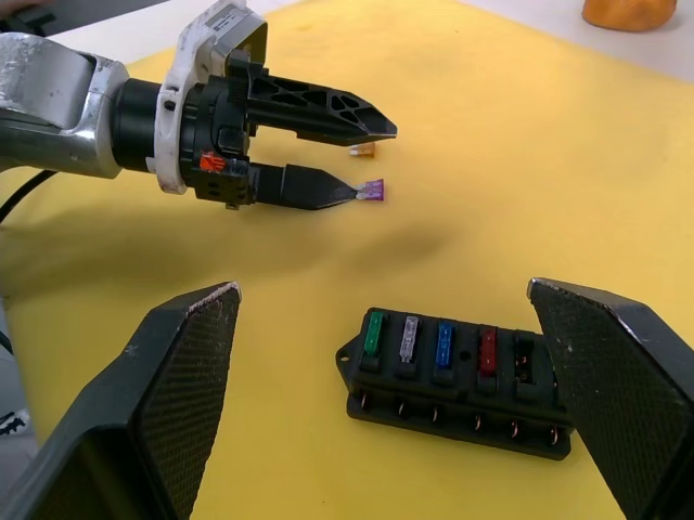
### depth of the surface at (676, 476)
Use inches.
2.4

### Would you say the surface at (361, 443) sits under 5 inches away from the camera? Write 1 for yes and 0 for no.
0

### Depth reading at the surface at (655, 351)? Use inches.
2.6

